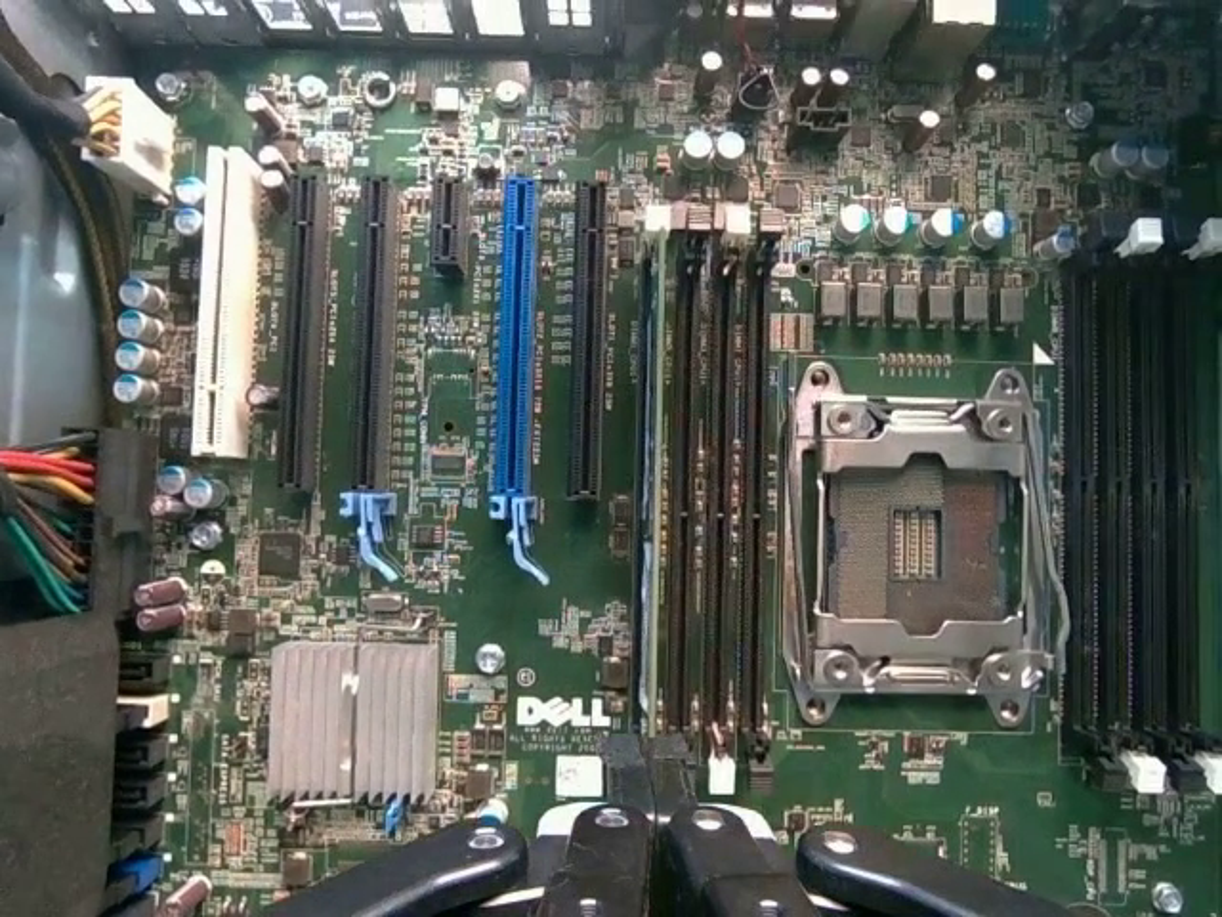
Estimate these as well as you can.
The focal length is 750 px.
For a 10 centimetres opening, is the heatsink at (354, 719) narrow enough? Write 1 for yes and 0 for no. 1
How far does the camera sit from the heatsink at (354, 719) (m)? 0.208 metres
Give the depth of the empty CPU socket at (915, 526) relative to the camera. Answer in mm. 217 millimetres
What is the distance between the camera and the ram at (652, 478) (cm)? 20.5 centimetres
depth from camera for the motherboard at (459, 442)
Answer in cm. 21.9 centimetres
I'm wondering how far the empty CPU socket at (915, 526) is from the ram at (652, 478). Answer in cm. 7.9 centimetres
